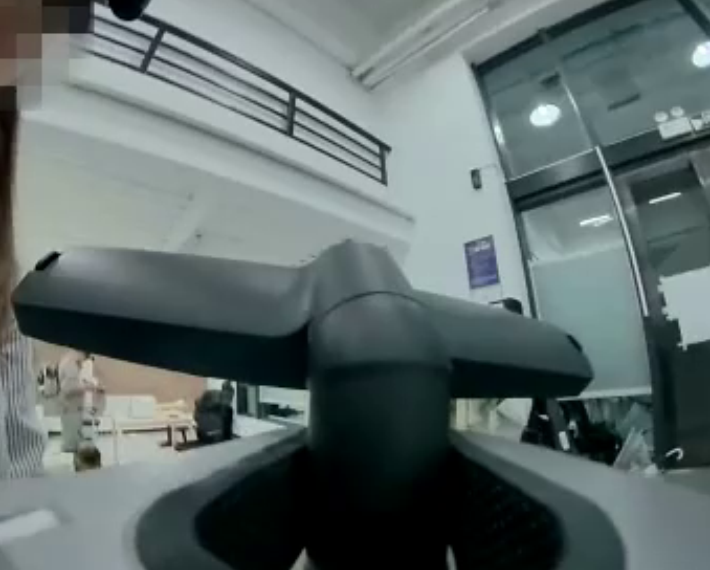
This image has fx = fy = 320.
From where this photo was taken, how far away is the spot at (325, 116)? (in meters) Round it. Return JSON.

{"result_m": 3.13}

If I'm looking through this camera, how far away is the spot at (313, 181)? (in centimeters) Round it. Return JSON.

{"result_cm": 253}

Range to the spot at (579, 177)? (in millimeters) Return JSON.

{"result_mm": 2328}

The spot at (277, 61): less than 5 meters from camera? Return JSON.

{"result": true}

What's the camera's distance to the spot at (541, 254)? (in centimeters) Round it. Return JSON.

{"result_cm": 261}

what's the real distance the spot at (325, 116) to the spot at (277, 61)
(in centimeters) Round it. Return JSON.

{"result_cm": 77}

